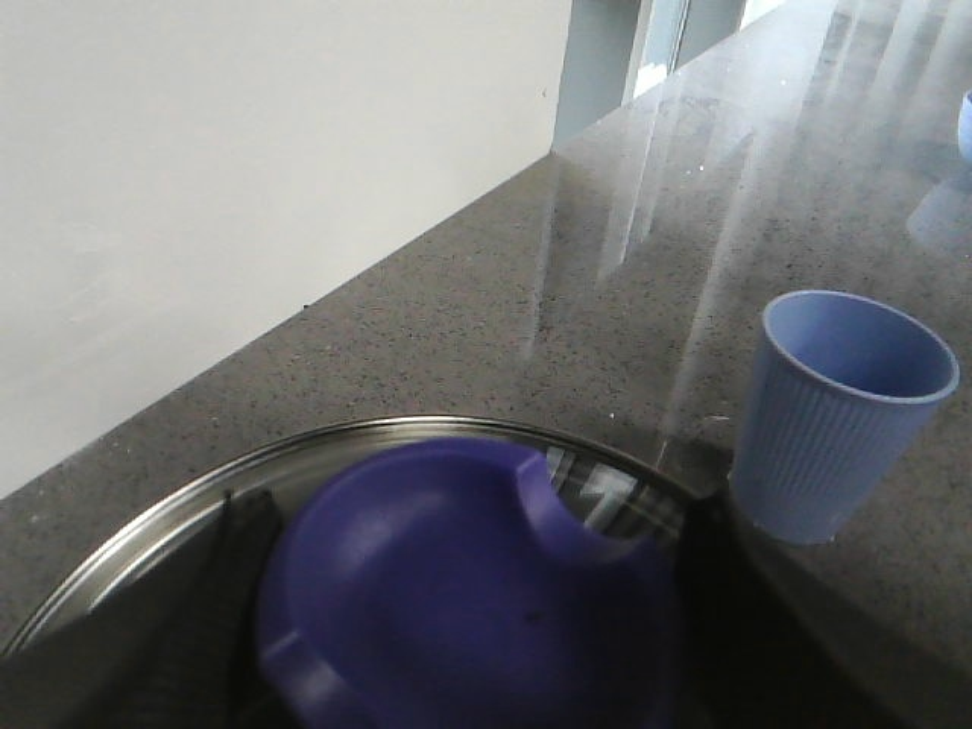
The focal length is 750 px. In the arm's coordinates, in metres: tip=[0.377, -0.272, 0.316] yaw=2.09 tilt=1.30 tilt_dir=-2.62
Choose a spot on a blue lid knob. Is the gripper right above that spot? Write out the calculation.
Blue lid knob: pixel (463, 591)
Where the gripper would land: (482, 563)
Gap right in the picture ≈ -0.002 m
Gap up in the picture ≈ -0.004 m
Picture right, in the arm's axes = (cos(yaw), sin(yaw)) = (cos(2.09), sin(2.09)) = (-0.496, 0.868)
Picture up, in the arm's axes = (-sin(yaw), cos(yaw)) = (-0.868, -0.496)
Move = gap right * picture right + gap up * picture up = -0.002 * (-0.496, 0.868) + (-0.004) * (-0.868, -0.496) = (0.004, 0.000) m
Target = tip + move = (0.377, -0.272) + (0.004, 0.000) = (0.381, -0.272) m
Distance to move = sqrt(0.004^2 + 0.000^2) = 0.004 m
Lined up (within 0.02 m)? 0.004 < 0.02, so yes
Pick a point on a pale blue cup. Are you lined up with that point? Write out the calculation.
Pale blue cup: pixel (845, 410)
Where the gripper would land: (482, 563)
Gap right in the picture ≈ 0.159 m
Gap up in the picture ≈ 0.166 m
Picture right, in the arm's axes = (cos(yaw), sin(yaw)) = (cos(2.09), sin(2.09)) = (-0.496, 0.868)
Picture up, in the arm's axes = (-sin(yaw), cos(yaw)) = (-0.868, -0.496)
Move = gap right * picture right + gap up * picture up = 0.159 * (-0.496, 0.868) + 0.166 * (-0.868, -0.496) = (-0.223, 0.056) m
Target = tip + move = (0.377, -0.272) + (-0.223, 0.056) = (0.154, -0.216) m
Distance to move = sqrt((-0.223)^2 + 0.056^2) = 0.230 m
Lined up (within 0.02 m)? 0.230 >= 0.02, so no
